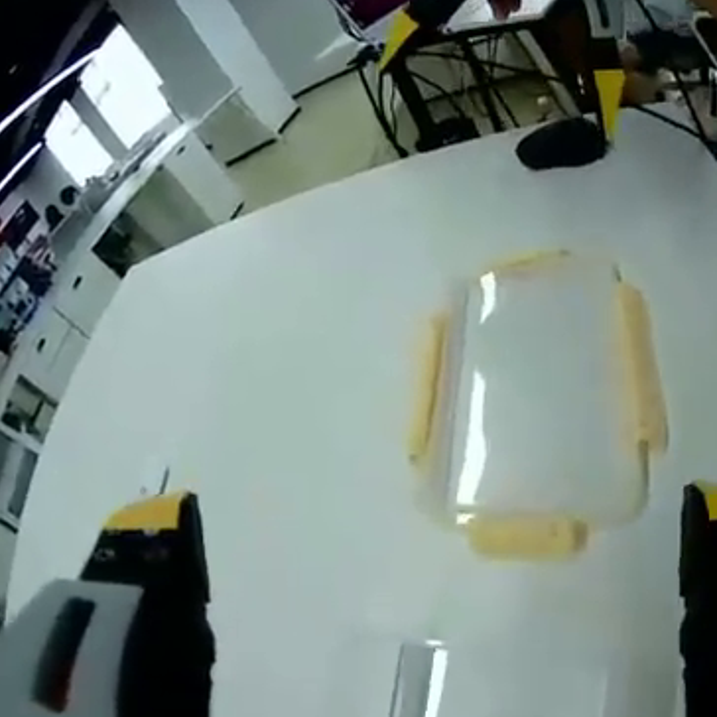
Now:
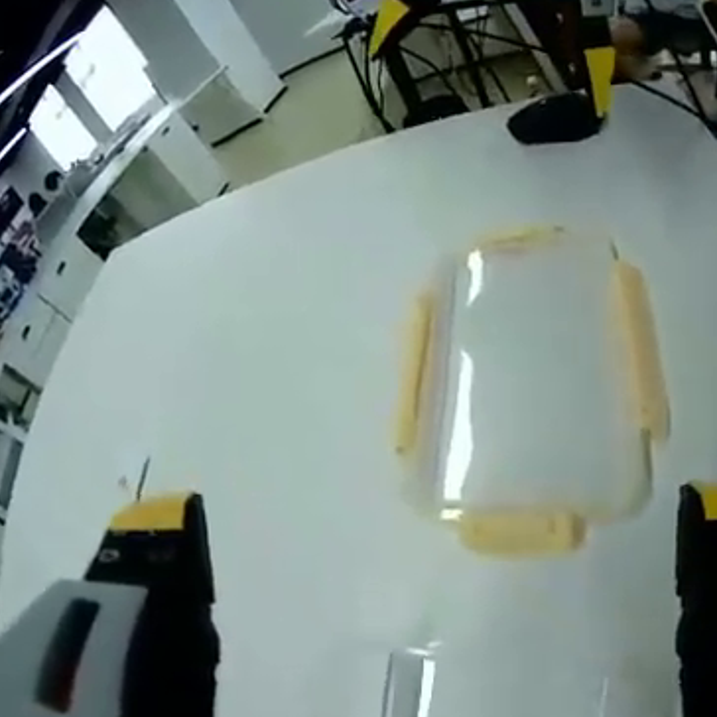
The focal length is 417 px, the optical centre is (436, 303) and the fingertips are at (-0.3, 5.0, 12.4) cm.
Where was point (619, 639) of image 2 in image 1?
[619, 640]
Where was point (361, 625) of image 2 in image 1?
[368, 626]
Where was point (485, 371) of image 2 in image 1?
[496, 387]
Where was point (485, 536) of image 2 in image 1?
[492, 540]
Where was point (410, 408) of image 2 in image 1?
[423, 422]
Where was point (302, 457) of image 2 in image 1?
[318, 467]
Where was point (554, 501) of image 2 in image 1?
[559, 507]
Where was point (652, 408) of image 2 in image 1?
[651, 423]
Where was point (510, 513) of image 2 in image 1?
[516, 519]
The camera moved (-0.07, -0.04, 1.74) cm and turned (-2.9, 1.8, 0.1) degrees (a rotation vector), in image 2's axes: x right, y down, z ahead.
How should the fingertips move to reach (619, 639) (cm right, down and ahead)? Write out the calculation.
Same point in image 1: (619, 640)
Lens distortion: large, but it has little effect on this depth
Corrected for the turn = (619, 640) rotated by (2.9, -1.8, -0.1) degrees = (598, 602)
Parallax in y = 602 − 639 = -37 px
Pixels from centre = 602 − 303 = 299 px
Depth = (focal length × move down − pixels from centre × move ahead) ÷ parallax = (417 × (-0.04) − 299 × 1.74) ÷ (-37) = (-16.68 − 520.26) ÷ (-37) = -536.94 ÷ (-37) = 14.5 cm
Right of the camera ≈ 9.4 cm
Down from the camera ≈ 17.2 cm
From the fingertips = (right, down, depth) − fingertips = (9.4, 17.2, 14.5) − (-0.3, 5.0, 12.4) = (9.7, 12.2, 2.1) cm
If I closed now, would that point be between the fingertips? no
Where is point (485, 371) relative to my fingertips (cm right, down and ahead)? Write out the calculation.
Same point in image 1: (496, 387)
Lens distortion: small
Corrected for the turn = (496, 387) rotated by (2.9, -1.8, -0.1) degrees = (482, 365)
Parallax in y = 365 − 371 = -6 px, too small to triangulate
Depth ≈ 26.4 cm
Right of the camera = (x − centre x) × depth ÷ focal length = (485 − 436) × 26.4 ÷ 417 = 3.1 cm
Down from the camera = (y − centre y) × depth ÷ focal length = (371 − 303) × 26.4 ÷ 417 = 4.3 cm
From the fingertips = (right, down, depth) − fingertips = (3.1, 4.3, 26.4) − (-0.3, 5.0, 12.4) = (3.4, -0.7, 14.0) cm
If I closed now, would that point be between the fingertips? no
